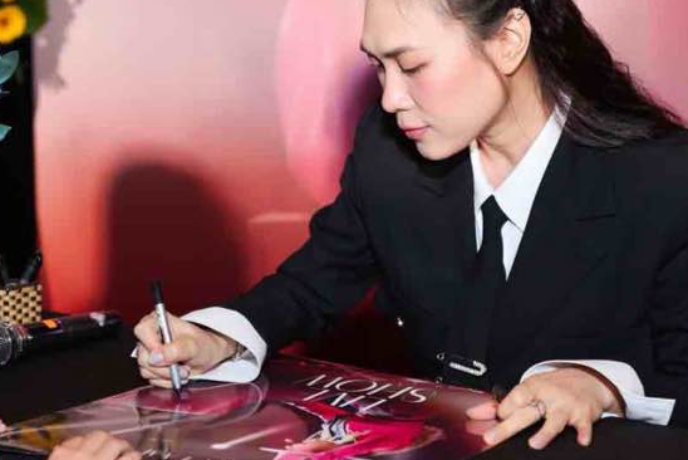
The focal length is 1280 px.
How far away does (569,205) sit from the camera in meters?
1.80

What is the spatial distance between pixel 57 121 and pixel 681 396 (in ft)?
8.33

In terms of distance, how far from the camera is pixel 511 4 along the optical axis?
70.0 inches

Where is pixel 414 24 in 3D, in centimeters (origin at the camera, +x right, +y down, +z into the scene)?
(10, -28, 175)

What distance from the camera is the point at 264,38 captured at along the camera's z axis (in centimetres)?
339

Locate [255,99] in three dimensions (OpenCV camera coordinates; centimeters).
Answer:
(-24, -35, 343)

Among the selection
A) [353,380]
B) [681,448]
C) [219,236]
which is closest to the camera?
[681,448]

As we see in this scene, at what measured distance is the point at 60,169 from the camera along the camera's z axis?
12.4 ft

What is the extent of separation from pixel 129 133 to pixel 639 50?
155cm

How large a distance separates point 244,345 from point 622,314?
549 mm

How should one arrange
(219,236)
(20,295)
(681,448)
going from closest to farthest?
(681,448), (20,295), (219,236)

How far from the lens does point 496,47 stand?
5.86 ft

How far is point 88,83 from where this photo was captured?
3.74 metres

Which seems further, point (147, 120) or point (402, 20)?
point (147, 120)

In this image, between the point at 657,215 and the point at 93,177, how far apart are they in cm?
230

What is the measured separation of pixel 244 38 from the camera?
3430 mm

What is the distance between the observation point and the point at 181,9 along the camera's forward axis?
3.54m

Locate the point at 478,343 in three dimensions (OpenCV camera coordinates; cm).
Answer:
(19, 16, 186)

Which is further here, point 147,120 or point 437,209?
point 147,120

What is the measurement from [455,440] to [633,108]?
2.51 ft

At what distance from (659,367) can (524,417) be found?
0.55 metres

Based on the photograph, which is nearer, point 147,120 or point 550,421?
point 550,421

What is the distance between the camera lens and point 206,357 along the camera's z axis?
1.58 meters
